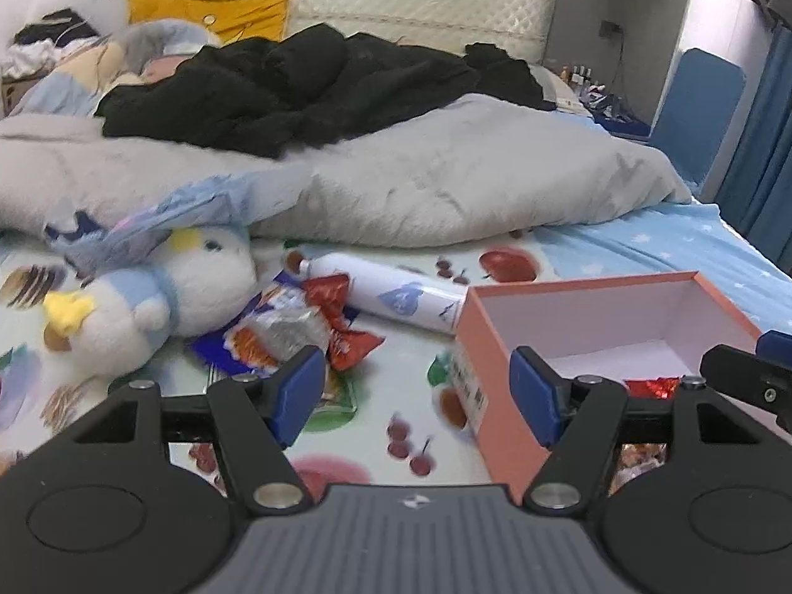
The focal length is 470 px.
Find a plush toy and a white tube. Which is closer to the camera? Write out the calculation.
Plush toy: pixel (193, 284), depth: about 42.6 cm
White tube: pixel (382, 290), depth: about 52.9 cm
Compare the depths: 42.6 < 52.9
Answer: plush toy
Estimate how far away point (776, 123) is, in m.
1.859
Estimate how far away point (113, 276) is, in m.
0.390
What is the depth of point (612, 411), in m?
0.085
